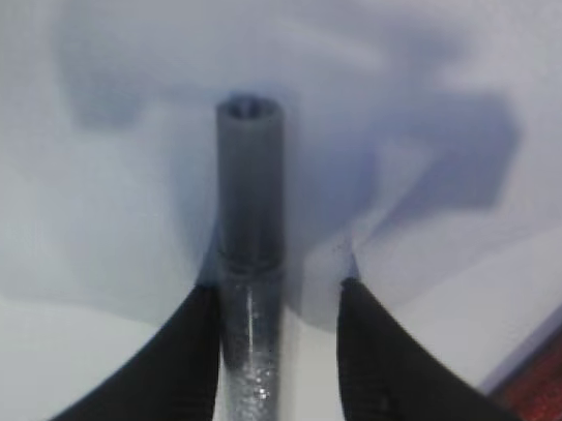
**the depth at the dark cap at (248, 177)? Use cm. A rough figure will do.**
10

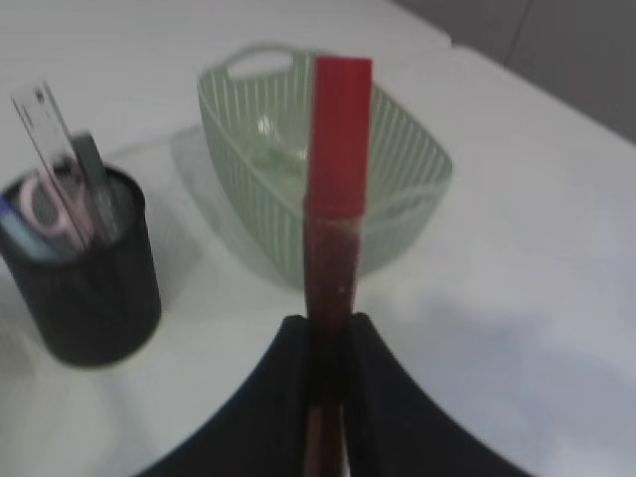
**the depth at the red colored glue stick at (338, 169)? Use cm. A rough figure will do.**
10

